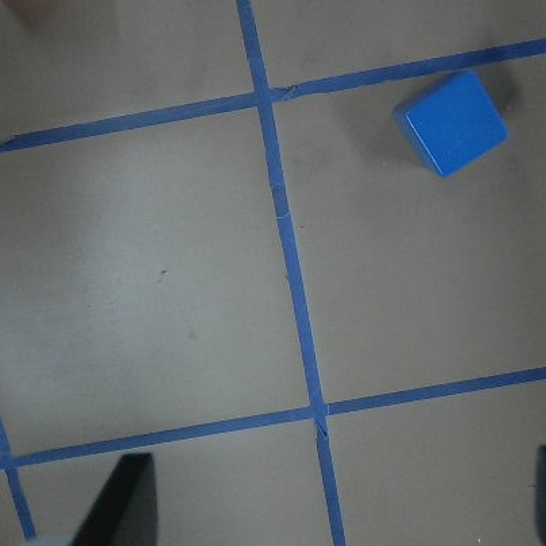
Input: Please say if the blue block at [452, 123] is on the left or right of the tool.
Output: Right
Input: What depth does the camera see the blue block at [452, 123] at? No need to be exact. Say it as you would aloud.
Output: Thirty-nine centimetres
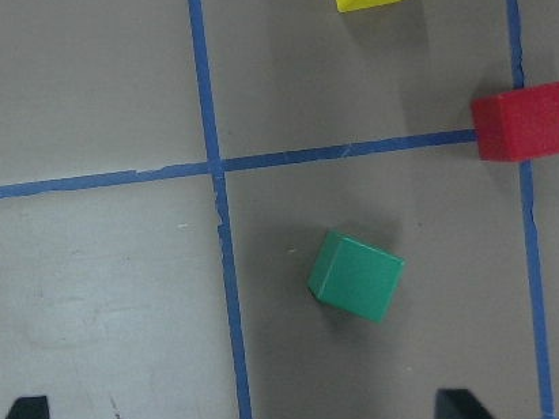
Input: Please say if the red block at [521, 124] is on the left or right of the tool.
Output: Right
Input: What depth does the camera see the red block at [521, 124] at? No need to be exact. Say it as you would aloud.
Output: Forty-four centimetres
